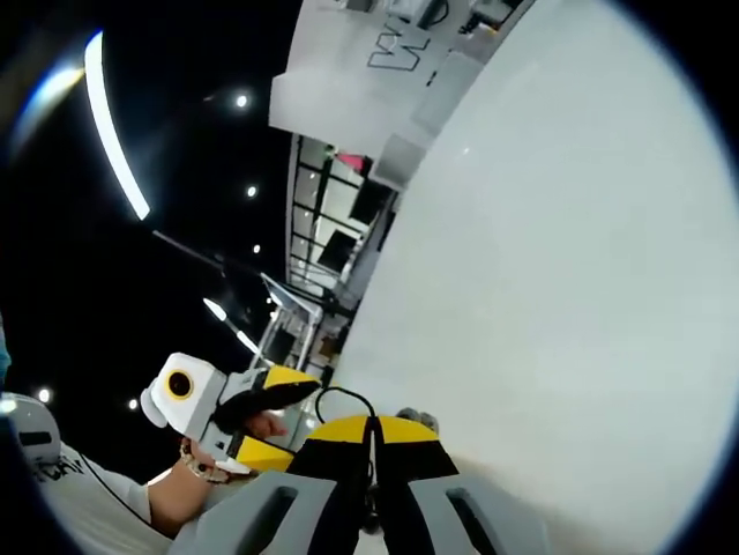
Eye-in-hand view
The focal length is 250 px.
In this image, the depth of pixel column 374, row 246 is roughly 2.32 meters.
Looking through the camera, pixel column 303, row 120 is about 2.07 meters away.
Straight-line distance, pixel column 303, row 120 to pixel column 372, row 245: 1.63 meters.
